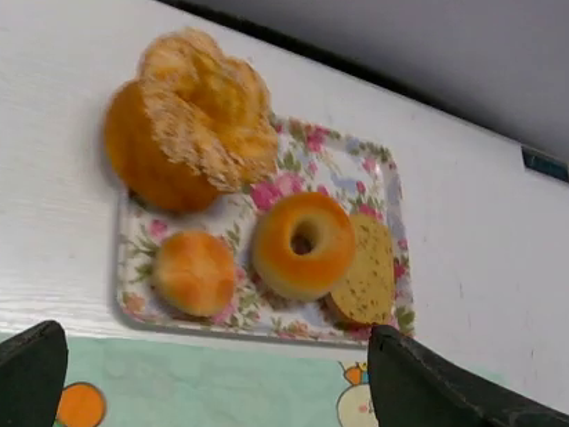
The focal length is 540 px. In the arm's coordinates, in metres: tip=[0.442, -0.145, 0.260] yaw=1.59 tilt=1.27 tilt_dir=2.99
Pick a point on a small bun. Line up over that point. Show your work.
Small bun: at (194, 270)
Going straight down, the gripper lands at: (43, 408)
Offset right in the picture: about 0.085 m
Offset up in the picture: about 0.098 m
Picture right, in the arm's axes = (cos(yaw), sin(yaw)) = (cos(1.59), sin(1.59)) = (-0.019, 1.000)
Picture up, in the arm's axes = (-sin(yaw), cos(yaw)) = (-1.000, -0.019)
Move = offset right * picture right + offset up * picture up = 0.085 * (-0.019, 1.000) + 0.098 * (-1.000, -0.019) = (-0.100, 0.083) m
Target = tip + move = (0.442, -0.145) + (-0.100, 0.083) = (0.342, -0.062) m
Distance to move = sqrt((-0.100)^2 + 0.083^2) = 0.130 m
Already lined up (within 0.02 m)? 0.130 >= 0.02, so no
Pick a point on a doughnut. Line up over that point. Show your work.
Doughnut: at (304, 238)
Going straight down, the gripper lands at: (43, 408)
Offset right in the picture: about 0.181 m
Offset up in the picture: about 0.142 m
Picture right, in the arm's axes = (cos(yaw), sin(yaw)) = (cos(1.59), sin(1.59)) = (-0.019, 1.000)
Picture up, in the arm's axes = (-sin(yaw), cos(yaw)) = (-1.000, -0.019)
Move = offset right * picture right + offset up * picture up = 0.181 * (-0.019, 1.000) + 0.142 * (-1.000, -0.019) = (-0.145, 0.178) m
Target = tip + move = (0.442, -0.145) + (-0.145, 0.178) = (0.297, 0.033) m
Distance to move = sqrt((-0.145)^2 + 0.178^2) = 0.230 m
Already lined up (within 0.02 m)? 0.230 >= 0.02, so no
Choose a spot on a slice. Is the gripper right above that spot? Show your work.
Slice: at (362, 297)
Going straight down, the gripper lands at: (43, 408)
Offset right in the picture: about 0.251 m
Offset up in the picture: about 0.106 m
Picture right, in the arm's axes = (cos(yaw), sin(yaw)) = (cos(1.59), sin(1.59)) = (-0.019, 1.000)
Picture up, in the arm's axes = (-sin(yaw), cos(yaw)) = (-1.000, -0.019)
Move = offset right * picture right + offset up * picture up = 0.251 * (-0.019, 1.000) + 0.106 * (-1.000, -0.019) = (-0.111, 0.249) m
Target = tip + move = (0.442, -0.145) + (-0.111, 0.249) = (0.331, 0.104) m
Distance to move = sqrt((-0.111)^2 + 0.249^2) = 0.273 m
Lined up (within 0.02 m)? 0.273 >= 0.02, so no
